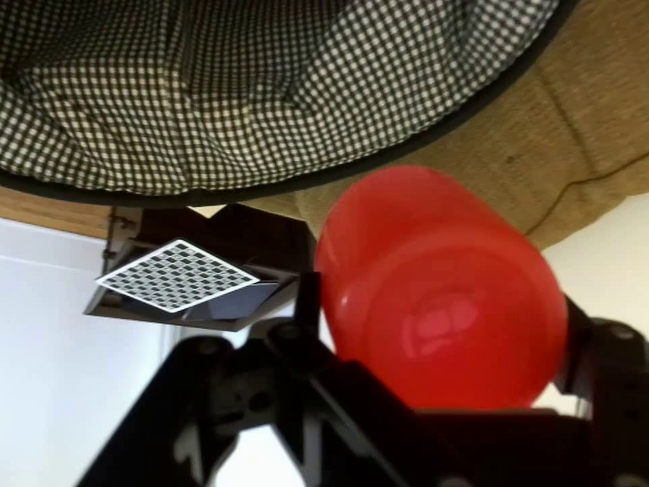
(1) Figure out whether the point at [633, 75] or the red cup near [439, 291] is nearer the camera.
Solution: The red cup near [439, 291].
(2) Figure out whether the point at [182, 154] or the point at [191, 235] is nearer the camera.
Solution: The point at [182, 154].
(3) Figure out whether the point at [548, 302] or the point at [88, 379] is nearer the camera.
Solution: The point at [548, 302].
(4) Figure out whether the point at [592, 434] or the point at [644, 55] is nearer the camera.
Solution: The point at [592, 434].
